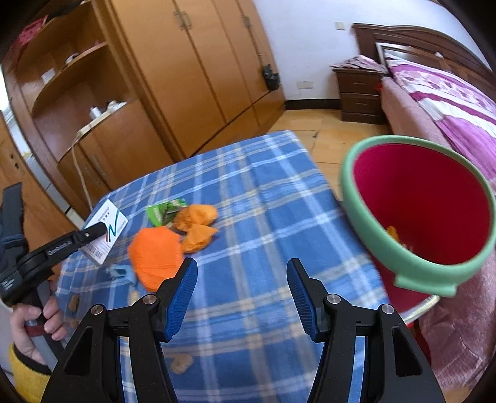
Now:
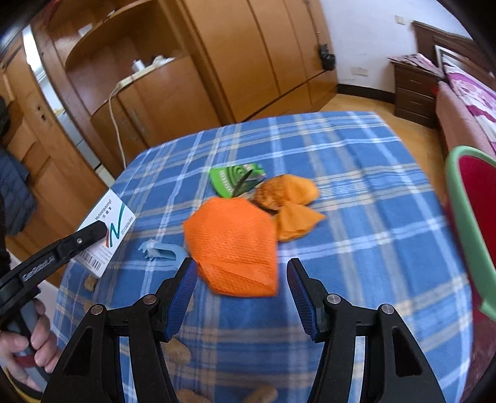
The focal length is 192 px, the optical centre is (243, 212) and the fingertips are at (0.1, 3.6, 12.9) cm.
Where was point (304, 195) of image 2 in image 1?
[204, 217]
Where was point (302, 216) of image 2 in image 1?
[202, 232]
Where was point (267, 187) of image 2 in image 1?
[180, 215]
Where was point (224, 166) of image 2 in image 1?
[160, 203]
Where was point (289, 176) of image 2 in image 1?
[193, 206]
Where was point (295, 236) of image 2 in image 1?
[198, 247]
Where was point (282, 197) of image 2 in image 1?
[190, 221]
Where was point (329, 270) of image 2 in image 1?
[222, 268]
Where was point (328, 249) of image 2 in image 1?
[222, 253]
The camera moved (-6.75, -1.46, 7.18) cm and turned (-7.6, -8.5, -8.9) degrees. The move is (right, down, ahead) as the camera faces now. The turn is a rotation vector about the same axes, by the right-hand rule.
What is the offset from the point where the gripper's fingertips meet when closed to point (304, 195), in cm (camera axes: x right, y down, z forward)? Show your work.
Same point in image 1: (204, 217)
Lens distortion: small
Corrected for the turn = (204, 217) rotated by (7.6, 8.5, 8.9) degrees = (234, 188)
Disparity in x = 234 - 304 = -70 px
Pixels from centre = 234 - 243 = -9 px
Depth = (focal length * move right - pixels from centre * move ahead) / disparity = (192 * (-6.75) - (-9) * 7.18) / (-70) = (-1296 - (-64.62)) / (-70) = -1231.38 / (-70) = 17.6 cm
Right of the camera ~ 5.8 cm
Down from the camera ~ -1.6 cm
Offset = (right, down, depth) - fingertips = (5.8, -1.6, 17.6) - (0.1, 3.6, 12.9) = (5.7, -5.2, 4.7) cm
Would the fingertips close on that exact spot? no
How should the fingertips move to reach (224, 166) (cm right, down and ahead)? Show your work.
Same point in image 1: (160, 203)
Lens distortion: too large to triangulate
Depth ~ 27.0 cm
Right of the camera ~ -2.7 cm
Down from the camera ~ -6.7 cm
Offset = (right, down, depth) - fingertips = (-2.7, -6.7, 27.0) - (0.1, 3.6, 12.9) = (-2.8, -10.3, 14.1) cm
Would the fingertips close on that exact spot? no
